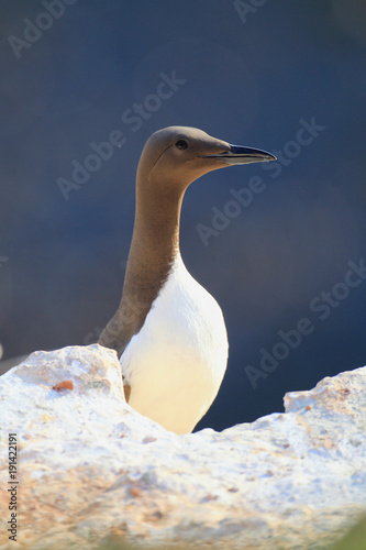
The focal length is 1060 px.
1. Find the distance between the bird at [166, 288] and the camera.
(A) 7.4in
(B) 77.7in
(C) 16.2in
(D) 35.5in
(D) 35.5in
